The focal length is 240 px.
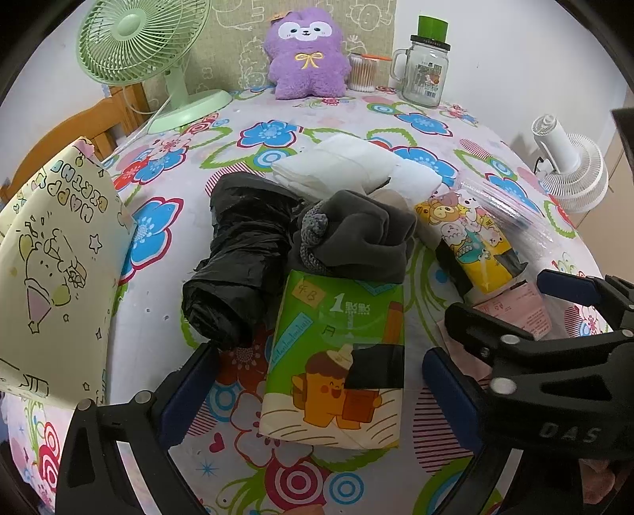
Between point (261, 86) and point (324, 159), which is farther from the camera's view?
point (261, 86)

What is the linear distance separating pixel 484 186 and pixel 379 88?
0.403 m

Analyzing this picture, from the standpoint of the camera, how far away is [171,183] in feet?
0.633

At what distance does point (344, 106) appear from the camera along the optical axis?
0.296 metres

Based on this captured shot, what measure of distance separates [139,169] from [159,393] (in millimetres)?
288

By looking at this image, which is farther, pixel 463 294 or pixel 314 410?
pixel 463 294

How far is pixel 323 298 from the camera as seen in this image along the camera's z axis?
9.8cm

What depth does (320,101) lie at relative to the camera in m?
0.310

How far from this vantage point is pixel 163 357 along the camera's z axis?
108 mm

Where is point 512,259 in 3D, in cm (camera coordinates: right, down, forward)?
(11.9, -1.1, 11.5)

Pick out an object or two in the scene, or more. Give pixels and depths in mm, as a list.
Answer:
- table [158,317]: 120 mm

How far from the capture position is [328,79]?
0.295 meters

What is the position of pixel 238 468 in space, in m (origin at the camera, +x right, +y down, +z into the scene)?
(-0.037, 0.087, 0.081)

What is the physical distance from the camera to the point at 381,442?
7.0cm

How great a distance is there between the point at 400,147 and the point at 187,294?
0.242 metres

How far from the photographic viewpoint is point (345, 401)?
3.05 inches

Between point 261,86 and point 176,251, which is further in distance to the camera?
point 261,86

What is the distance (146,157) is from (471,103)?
70.6 cm
